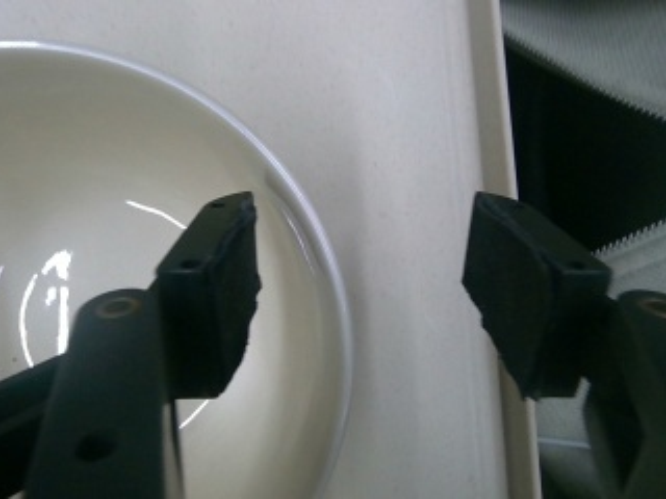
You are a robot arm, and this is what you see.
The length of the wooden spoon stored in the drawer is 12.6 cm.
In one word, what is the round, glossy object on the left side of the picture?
Bowl
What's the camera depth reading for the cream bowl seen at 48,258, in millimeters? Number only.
146
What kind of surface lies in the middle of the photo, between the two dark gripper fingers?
It is a flat, pale surface with a raised edge along its right side.
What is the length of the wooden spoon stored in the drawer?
12.6 cm
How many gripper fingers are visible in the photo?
Two gripper fingers are visible.
